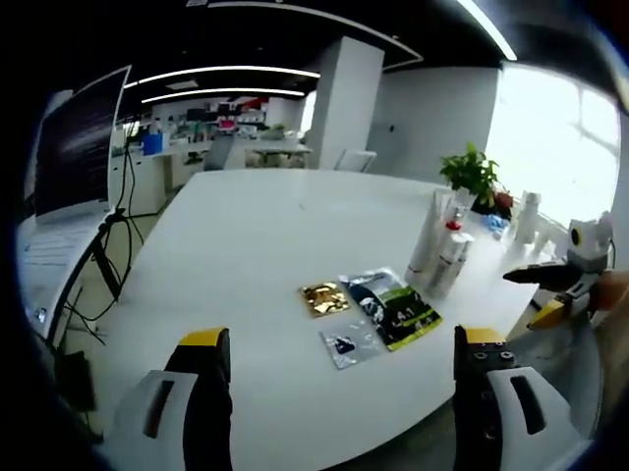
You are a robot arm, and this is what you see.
depth at the spot at (x=443, y=98): 7 feet
the potted plant at (x=472, y=176) range from camera: 3 feet
range to the spot at (x=386, y=199): 3 feet
line length the spot at (x=464, y=93) to the potted plant at (x=472, y=176): 7 feet
far object the spot at (x=484, y=104) vs the spot at (x=301, y=233): the spot at (x=484, y=104)
depth reading for the spot at (x=468, y=122): 6 feet
